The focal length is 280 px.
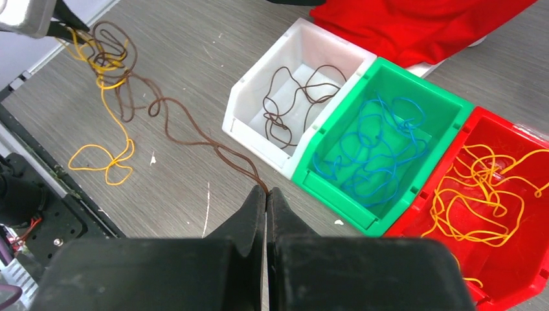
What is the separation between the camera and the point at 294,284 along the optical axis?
32 millimetres

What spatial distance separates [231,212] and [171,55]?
301 millimetres

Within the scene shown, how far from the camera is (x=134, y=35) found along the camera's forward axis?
0.514 m

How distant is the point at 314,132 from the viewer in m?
0.314

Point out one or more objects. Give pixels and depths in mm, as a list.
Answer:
- white bin [252, 138]: 365 mm
- table [195, 39]: 493 mm

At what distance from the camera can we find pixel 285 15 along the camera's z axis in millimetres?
486

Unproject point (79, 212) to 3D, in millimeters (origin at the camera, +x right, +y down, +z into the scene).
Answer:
(-276, 77, 399)

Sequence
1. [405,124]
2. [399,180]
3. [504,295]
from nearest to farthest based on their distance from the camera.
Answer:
1. [504,295]
2. [399,180]
3. [405,124]

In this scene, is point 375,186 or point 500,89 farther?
point 500,89

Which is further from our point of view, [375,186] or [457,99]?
[375,186]

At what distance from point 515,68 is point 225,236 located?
50.4 cm

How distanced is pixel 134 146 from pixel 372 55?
1.187 feet

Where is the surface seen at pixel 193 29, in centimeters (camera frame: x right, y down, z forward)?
(-14.0, -23.3, 50.2)

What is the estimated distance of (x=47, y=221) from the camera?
0.391 meters

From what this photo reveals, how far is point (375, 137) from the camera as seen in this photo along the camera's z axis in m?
0.377

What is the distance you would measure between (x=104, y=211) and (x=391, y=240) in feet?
1.466

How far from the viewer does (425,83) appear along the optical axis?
0.319 metres

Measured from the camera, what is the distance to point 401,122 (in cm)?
38.3
